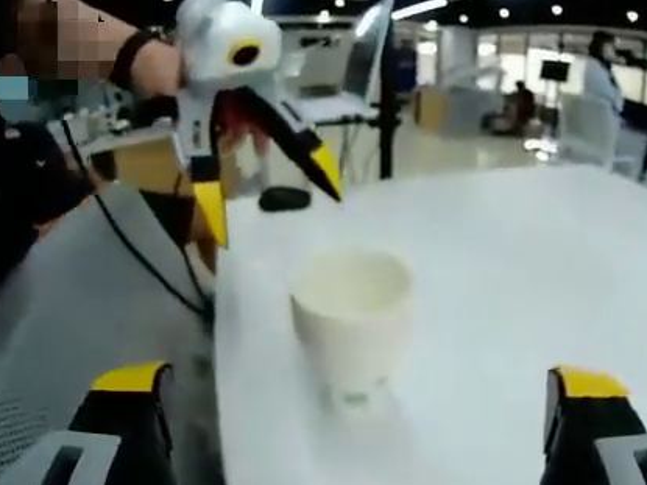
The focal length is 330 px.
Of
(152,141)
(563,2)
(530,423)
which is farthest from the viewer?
(563,2)

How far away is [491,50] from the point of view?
4.70 meters

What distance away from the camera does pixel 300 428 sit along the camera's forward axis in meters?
0.22

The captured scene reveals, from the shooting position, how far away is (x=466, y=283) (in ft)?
1.20

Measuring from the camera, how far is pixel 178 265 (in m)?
0.33

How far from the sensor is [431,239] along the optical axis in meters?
0.46

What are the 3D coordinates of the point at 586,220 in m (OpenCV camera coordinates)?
(0.504, -0.036, 0.488)

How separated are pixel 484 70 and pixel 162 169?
5394 millimetres

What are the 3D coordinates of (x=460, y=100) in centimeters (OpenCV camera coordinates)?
(219.4, -229.9, 467.6)

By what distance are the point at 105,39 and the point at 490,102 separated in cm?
579.7

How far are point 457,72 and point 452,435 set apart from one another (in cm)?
599.2

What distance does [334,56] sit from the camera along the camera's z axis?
5.62m

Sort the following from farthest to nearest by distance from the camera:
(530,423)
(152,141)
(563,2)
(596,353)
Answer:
(563,2)
(152,141)
(596,353)
(530,423)

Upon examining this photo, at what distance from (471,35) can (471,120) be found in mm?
1772

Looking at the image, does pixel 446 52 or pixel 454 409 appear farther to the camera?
pixel 446 52

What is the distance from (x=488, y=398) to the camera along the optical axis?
22.4cm

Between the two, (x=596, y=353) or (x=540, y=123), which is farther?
(x=540, y=123)

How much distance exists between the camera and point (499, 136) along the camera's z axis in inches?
194.43

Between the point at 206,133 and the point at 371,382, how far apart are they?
0.722 feet

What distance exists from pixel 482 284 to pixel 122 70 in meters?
0.45

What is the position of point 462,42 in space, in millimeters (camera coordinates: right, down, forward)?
(2437, -3601, 4788)

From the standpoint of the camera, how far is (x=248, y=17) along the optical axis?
7.84 inches

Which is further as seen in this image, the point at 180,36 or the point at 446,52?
the point at 446,52
